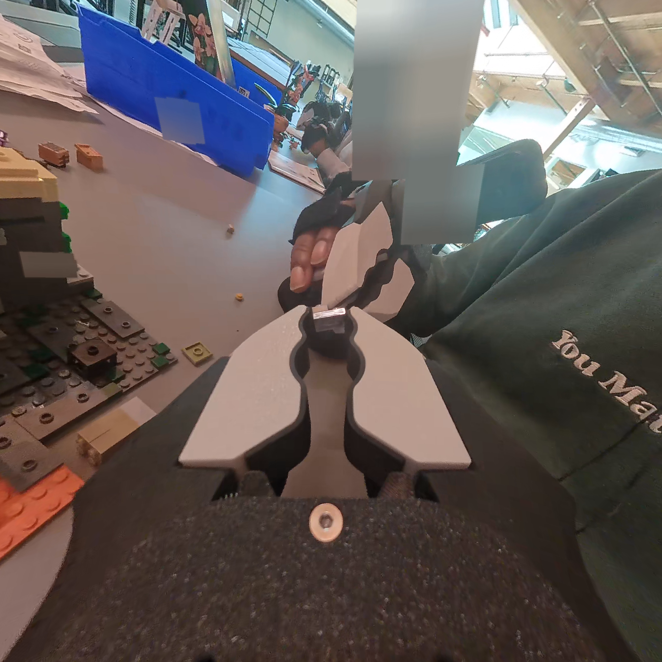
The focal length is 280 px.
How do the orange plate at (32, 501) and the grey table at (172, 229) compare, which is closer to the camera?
The orange plate
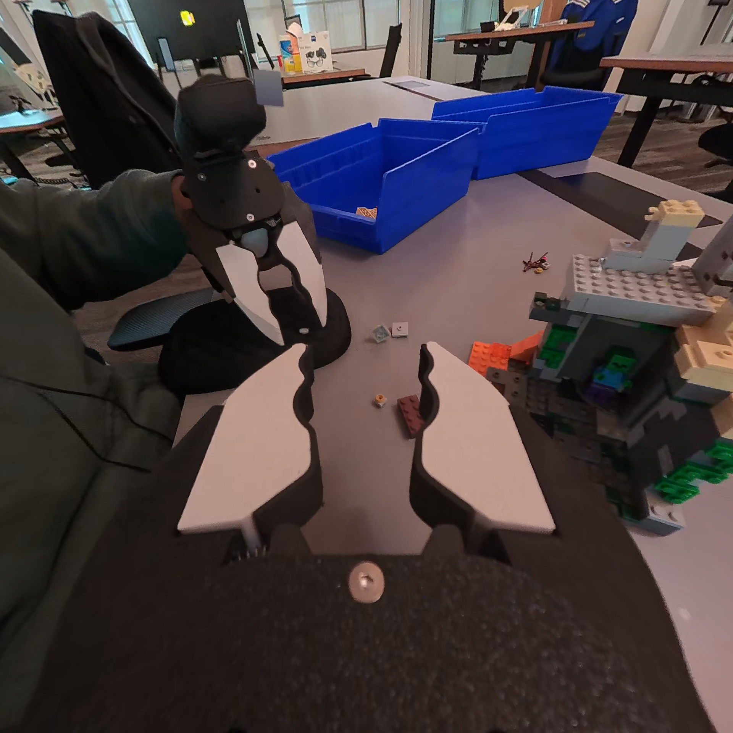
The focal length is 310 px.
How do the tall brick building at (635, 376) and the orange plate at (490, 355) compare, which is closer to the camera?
The tall brick building
